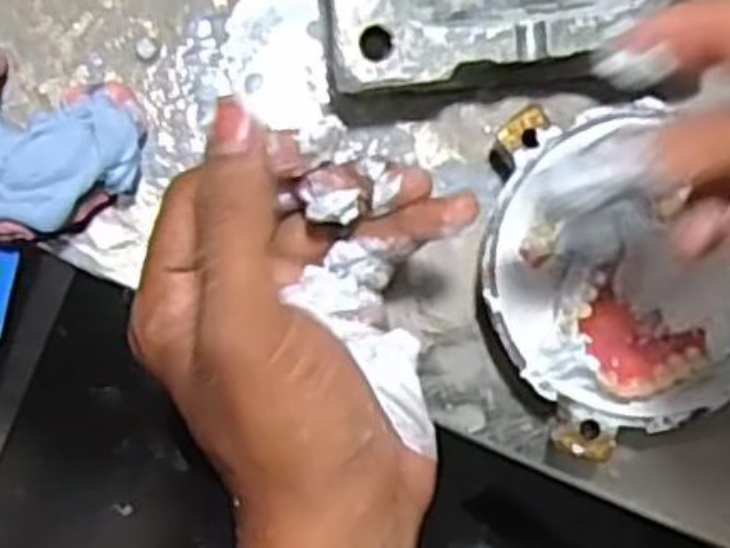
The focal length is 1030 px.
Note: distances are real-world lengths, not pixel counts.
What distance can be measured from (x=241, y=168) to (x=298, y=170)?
0.131 feet

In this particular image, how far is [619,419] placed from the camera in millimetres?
360

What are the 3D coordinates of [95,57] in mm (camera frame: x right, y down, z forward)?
(-98, -79, 373)

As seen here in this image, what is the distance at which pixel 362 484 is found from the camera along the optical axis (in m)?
0.289

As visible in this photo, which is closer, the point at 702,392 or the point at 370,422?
the point at 370,422

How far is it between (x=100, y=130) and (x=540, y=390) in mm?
175

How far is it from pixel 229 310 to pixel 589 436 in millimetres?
148

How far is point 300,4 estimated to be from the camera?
0.381m

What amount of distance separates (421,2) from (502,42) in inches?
1.63

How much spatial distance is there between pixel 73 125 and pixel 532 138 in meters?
0.155

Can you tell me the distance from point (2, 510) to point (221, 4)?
0.992 metres

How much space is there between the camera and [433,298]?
38.4 centimetres

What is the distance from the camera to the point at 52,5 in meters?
0.372

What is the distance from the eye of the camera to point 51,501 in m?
1.218

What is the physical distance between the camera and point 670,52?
24.8 centimetres

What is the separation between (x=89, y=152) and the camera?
0.343m

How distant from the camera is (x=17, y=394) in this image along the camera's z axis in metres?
1.201

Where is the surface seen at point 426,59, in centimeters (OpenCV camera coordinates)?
(1.9, -7.0, 34.8)

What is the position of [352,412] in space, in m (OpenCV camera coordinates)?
(-0.004, 0.039, 0.287)
